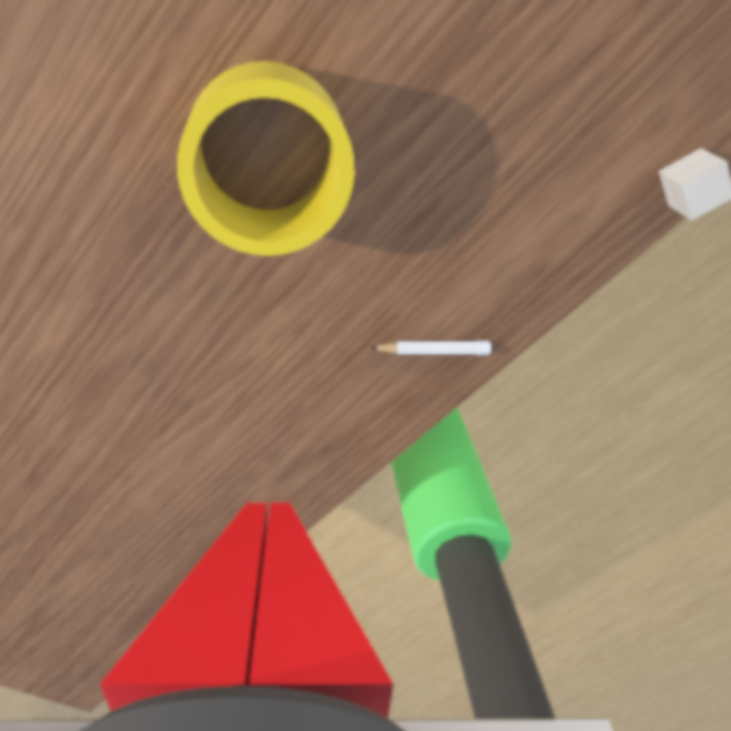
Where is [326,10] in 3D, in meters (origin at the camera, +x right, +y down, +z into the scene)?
(-0.021, -0.187, 0.330)

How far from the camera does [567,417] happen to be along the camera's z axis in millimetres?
1494

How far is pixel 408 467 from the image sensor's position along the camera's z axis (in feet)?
2.061

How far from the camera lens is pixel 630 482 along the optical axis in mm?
1653

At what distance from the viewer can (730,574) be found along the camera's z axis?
6.398 ft

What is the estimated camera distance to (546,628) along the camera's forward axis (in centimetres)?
200.7

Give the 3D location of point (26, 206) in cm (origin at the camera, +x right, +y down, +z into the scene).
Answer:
(-20.5, -9.7, 36.3)

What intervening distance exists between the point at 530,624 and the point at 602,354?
101.4 centimetres

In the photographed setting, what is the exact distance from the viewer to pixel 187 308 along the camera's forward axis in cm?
41.8

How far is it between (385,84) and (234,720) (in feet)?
1.133

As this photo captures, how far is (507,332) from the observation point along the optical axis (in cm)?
46.6

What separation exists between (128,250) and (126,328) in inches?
2.31

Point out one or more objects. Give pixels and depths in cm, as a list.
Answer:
- block (696, 184): 39.0 cm
- pencil (437, 346): 45.5 cm

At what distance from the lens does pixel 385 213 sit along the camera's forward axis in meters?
0.400
